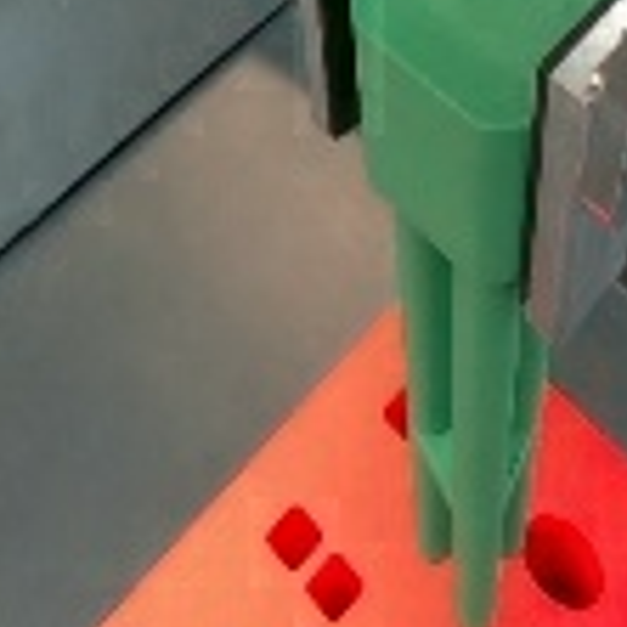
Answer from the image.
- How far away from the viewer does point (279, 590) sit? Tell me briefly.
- Point (279, 590) lies at roughly 14.2 inches from the camera.
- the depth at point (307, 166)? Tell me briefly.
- The range from the camera to point (307, 166) is 21.0 inches.
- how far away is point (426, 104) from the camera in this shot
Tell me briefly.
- The scene depth at point (426, 104) is 4.7 inches.
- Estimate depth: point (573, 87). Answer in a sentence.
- From where the picture was taken, point (573, 87) is about 4.1 inches away.
